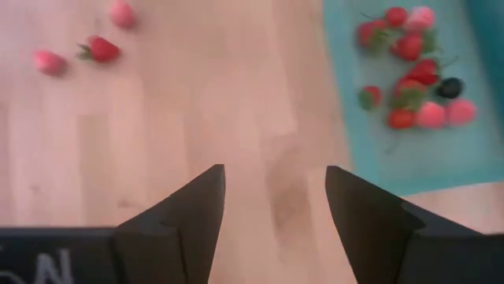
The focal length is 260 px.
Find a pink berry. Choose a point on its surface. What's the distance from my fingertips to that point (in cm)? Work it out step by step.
Where the fingertips would meet: pixel (276, 185), depth ≈ 10.9 cm
Pink berry: pixel (50, 62), depth ≈ 32.5 cm
Ahead = object depth − fingertip depth = 32.5 − 10.9 = 21.6 cm
Right of the fingertips ≈ -27.0 cm
Down from the fingertips ≈ -12.0 cm
Total distance = √(ahead² + right² + down²) = √(21.6² + (-27.0)² + (-12.0)²) = 36.6 cm
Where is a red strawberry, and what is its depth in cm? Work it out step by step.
Position in the image: (102, 51)
Edge pixels: (97, 61), (102, 37)
Span in pixels = √((102 − 97)² + (61 − 37)²) = 25 px
True span ≈ 3.2 cm
Depth = focal length × true span ÷ span in pixels = 260 × 3.2 ÷ 25 = 33.3 cm
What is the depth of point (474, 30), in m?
0.317
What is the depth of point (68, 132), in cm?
33.4
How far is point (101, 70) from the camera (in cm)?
34.3
